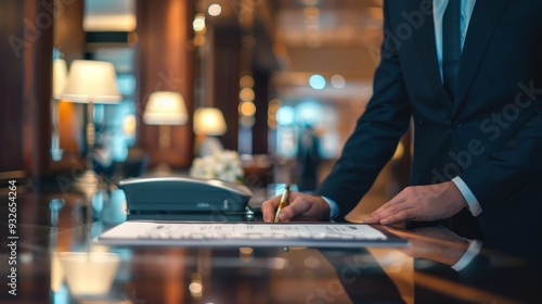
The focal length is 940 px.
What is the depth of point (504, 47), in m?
1.662
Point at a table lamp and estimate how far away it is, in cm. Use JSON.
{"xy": [90, 93], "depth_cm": 357.4}
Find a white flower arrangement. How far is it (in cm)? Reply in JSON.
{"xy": [218, 166], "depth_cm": 326.4}
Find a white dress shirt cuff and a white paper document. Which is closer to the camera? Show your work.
White dress shirt cuff: pixel (467, 195), depth ≈ 154.4 cm
White paper document: pixel (245, 233), depth ≈ 128.7 cm
Comparison: 128.7 < 154.4
Closer to the camera: white paper document
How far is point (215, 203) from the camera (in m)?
1.732
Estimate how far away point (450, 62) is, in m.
1.725
